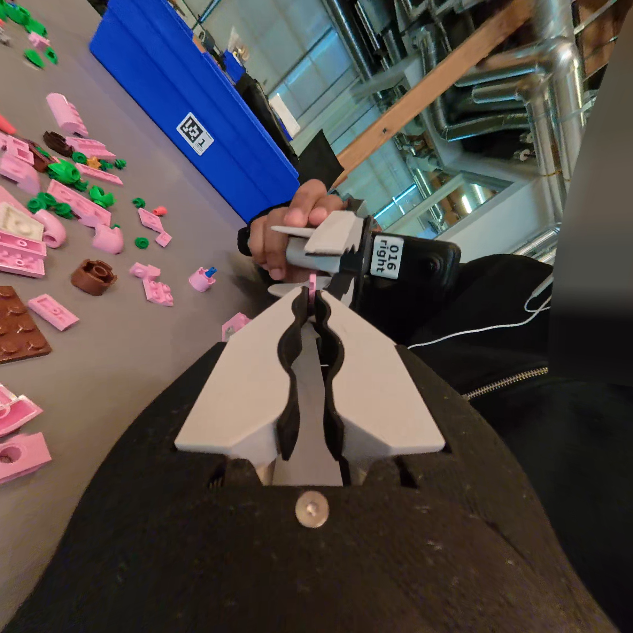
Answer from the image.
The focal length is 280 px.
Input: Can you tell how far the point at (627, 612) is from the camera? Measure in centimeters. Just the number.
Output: 15.2
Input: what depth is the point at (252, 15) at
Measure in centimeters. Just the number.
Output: 493.1
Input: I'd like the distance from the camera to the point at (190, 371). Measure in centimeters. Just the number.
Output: 8.4
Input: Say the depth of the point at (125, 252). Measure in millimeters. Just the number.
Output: 184
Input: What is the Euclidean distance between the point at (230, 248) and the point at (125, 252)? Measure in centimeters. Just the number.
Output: 15.6
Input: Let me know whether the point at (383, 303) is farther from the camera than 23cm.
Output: yes
